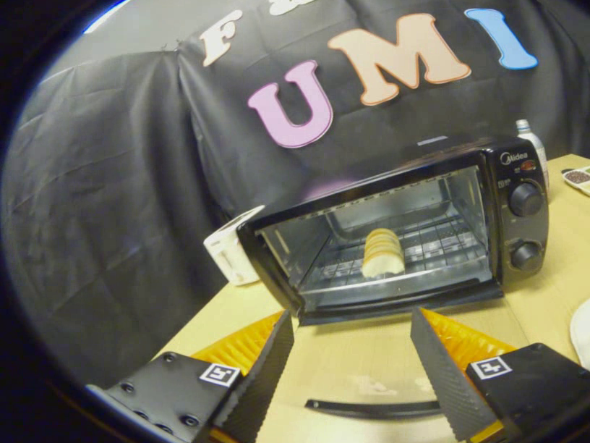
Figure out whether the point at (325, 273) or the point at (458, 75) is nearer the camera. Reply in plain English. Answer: The nearer one is the point at (325, 273).
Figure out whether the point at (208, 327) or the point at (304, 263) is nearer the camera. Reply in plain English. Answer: The nearer one is the point at (304, 263).
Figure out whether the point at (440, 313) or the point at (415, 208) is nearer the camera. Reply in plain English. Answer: The nearer one is the point at (440, 313).
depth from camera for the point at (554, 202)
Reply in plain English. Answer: Roughly 254 mm from the viewpoint.
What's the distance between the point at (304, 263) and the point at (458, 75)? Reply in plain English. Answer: Around 694 mm, point to point.
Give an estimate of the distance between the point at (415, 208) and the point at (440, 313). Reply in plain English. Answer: I get 243 mm.
